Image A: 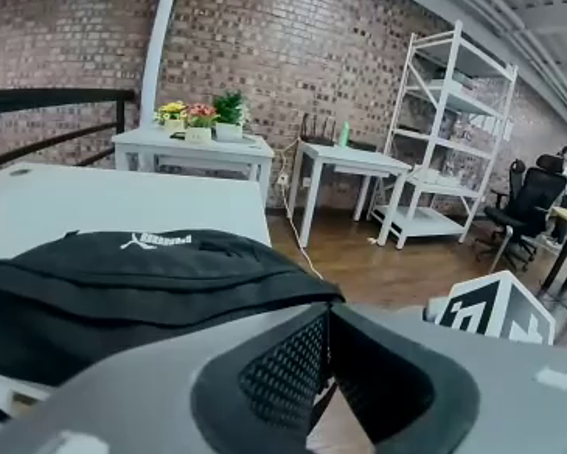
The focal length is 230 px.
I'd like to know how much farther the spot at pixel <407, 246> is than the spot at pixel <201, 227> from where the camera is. Around 1.56 m.
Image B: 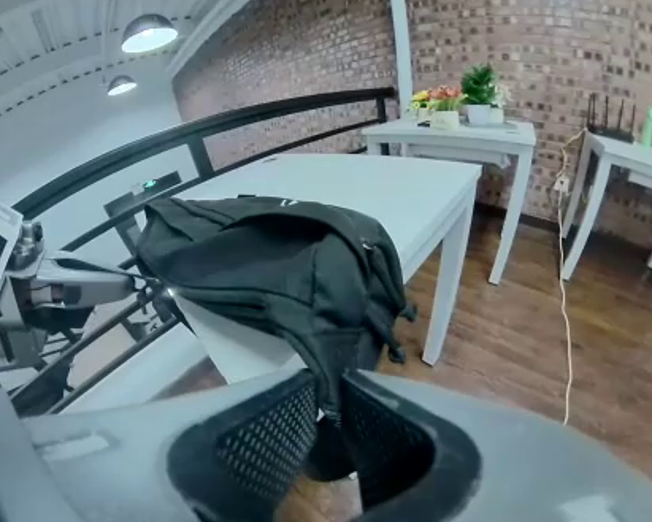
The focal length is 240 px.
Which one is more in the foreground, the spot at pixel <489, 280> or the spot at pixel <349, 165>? The spot at pixel <349, 165>.
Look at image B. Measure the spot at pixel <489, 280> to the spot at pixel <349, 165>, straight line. Around 1.04 m.
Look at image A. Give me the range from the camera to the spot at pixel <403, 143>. Around 2.12 m.
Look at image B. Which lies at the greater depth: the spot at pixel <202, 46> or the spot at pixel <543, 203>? The spot at pixel <202, 46>.
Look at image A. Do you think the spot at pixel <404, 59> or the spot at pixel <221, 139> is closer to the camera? The spot at pixel <221, 139>.
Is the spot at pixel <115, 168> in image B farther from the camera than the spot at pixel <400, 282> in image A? No.
